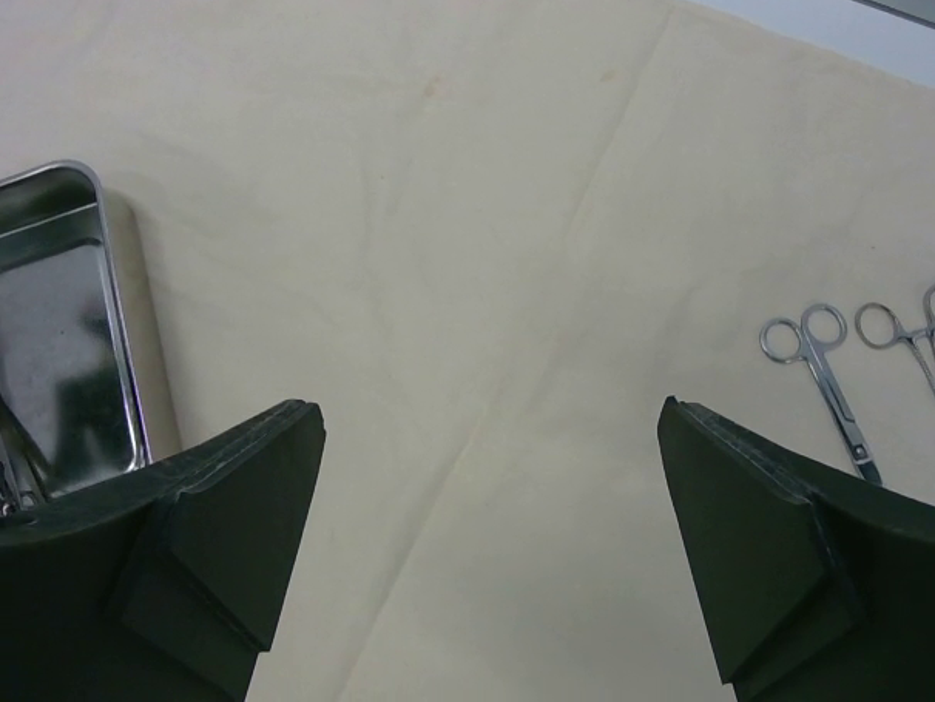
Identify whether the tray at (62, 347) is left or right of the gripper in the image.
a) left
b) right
a)

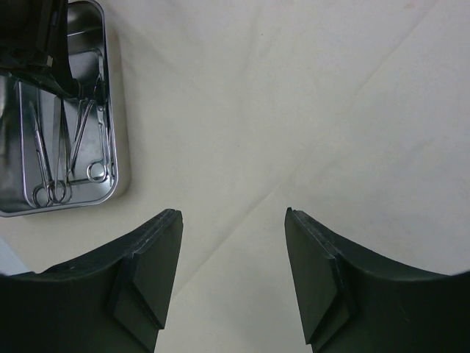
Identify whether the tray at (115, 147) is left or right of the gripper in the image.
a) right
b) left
b)

